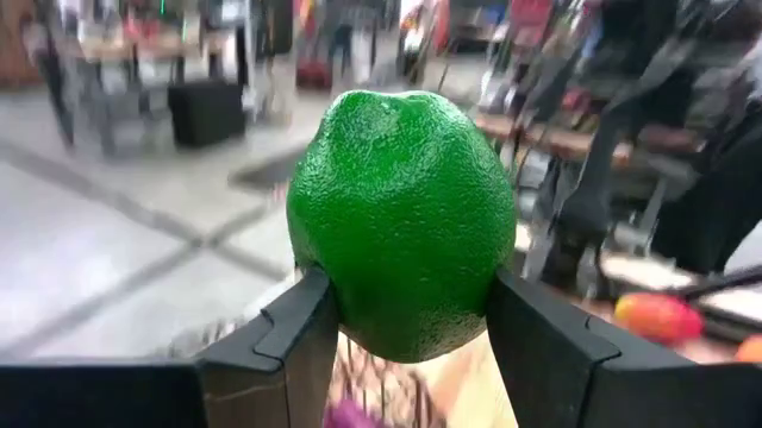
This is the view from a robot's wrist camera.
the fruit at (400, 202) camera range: 8.9 cm
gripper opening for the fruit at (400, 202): 6.0 cm
